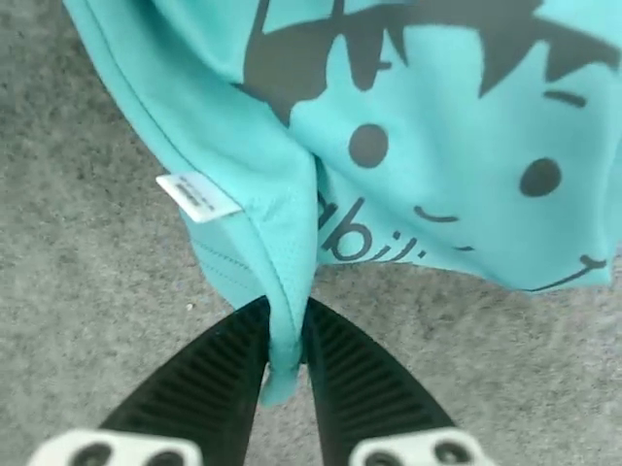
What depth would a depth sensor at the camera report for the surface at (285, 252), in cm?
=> ~12.1 cm
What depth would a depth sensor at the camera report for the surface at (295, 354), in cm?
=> ~12.7 cm
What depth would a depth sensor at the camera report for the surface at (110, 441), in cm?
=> ~7.2 cm
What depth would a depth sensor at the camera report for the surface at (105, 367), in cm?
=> ~19.6 cm
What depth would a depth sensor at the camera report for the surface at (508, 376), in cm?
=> ~20.0 cm
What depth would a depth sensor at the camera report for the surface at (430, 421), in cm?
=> ~8.4 cm
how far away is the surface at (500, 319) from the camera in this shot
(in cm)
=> ~18.7 cm
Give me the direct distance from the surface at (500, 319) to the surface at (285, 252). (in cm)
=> ~11.3 cm
